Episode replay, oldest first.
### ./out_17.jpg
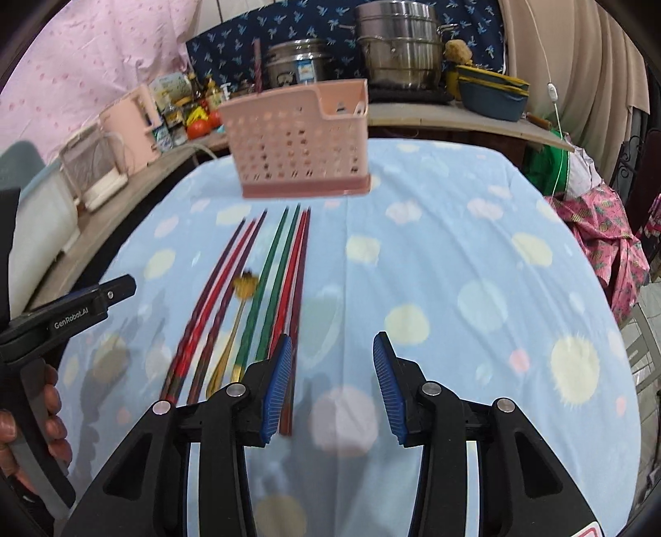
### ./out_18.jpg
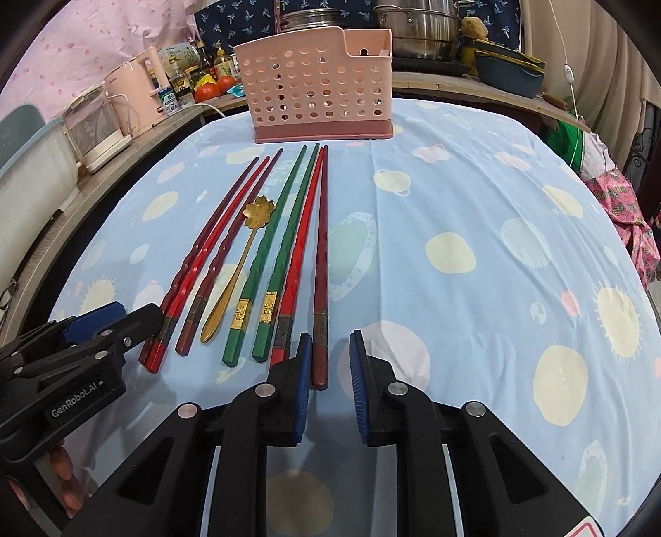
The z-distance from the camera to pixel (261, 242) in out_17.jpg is 27.1 cm.
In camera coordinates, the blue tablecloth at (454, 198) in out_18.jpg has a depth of 18.3 cm.
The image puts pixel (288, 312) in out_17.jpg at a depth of 20.6 cm.
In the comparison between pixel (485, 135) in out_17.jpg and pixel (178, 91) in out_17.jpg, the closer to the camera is pixel (485, 135) in out_17.jpg.
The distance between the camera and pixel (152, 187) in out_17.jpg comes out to 41.7 cm.
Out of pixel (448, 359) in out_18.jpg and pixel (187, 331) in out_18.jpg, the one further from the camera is pixel (187, 331) in out_18.jpg.
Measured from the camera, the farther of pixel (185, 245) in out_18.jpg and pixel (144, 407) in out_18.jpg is pixel (185, 245) in out_18.jpg.
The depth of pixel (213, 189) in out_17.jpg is 38.4 cm.
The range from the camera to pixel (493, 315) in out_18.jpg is 12.1 cm.
